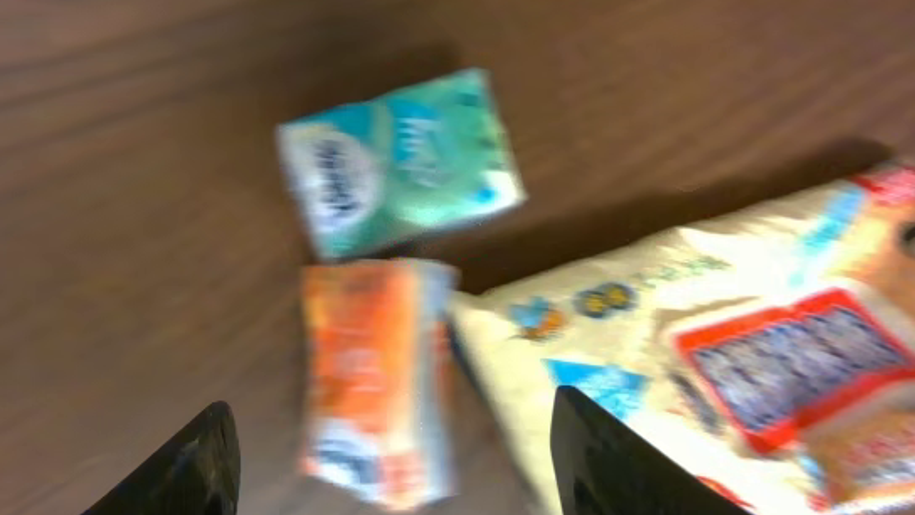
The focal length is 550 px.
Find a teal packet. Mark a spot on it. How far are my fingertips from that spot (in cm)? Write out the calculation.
Where the fingertips would meet: pixel (380, 445), depth ≈ 9.5 cm
Teal packet: pixel (396, 160), depth ≈ 18.6 cm
Ahead = object depth − fingertip depth = 18.6 − 9.5 = 9.1 cm
Right of the fingertips ≈ 0.5 cm
Down from the fingertips ≈ -6.4 cm
Distance = √(ahead² + right² + down²) = √(9.1² + 0.5² + (-6.4)²) = 11.1 cm
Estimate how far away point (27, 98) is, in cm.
20.6
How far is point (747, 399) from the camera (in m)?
0.174
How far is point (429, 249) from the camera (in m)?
0.216
